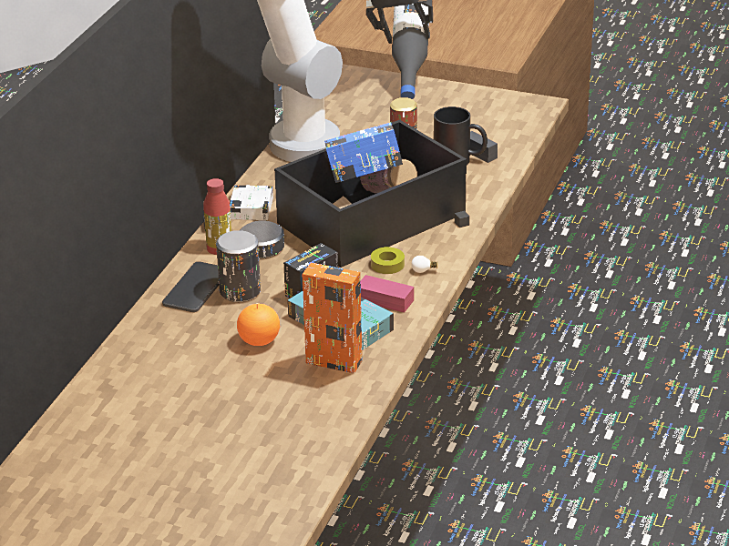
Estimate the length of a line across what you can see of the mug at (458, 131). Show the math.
Actual span ≈ 7.2 cm
Edge pixels: (447, 146), (470, 118)
Span in the image = √((470 - 447)² + (146 - 118)²) = 36 px
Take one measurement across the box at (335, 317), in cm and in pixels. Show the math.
Actual span ≈ 9.6 cm
Edge pixels: (304, 318), (360, 317)
Span in the image = √((360 - 304)² + (318 - 317)²) = 56 px
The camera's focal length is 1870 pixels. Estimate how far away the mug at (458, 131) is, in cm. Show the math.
Depth = focal length · actual span / span in the image = 1870 · 7.2 / 36 = 374.0 cm
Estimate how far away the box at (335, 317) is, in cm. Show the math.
Depth = focal length · actual span / span in the image = 1870 · 9.6 / 56 = 320.6 cm
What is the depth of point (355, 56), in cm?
444.0
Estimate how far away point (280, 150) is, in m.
3.741
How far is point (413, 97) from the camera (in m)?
3.872
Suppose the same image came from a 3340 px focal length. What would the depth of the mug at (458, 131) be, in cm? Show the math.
Depth = focal length · actual span / span in the image = 3340 · 7.2 / 36 = 668.0 cm
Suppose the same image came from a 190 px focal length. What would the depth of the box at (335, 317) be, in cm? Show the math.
Depth = focal length · actual span / span in the image = 190 · 9.6 / 56 = 32.6 cm
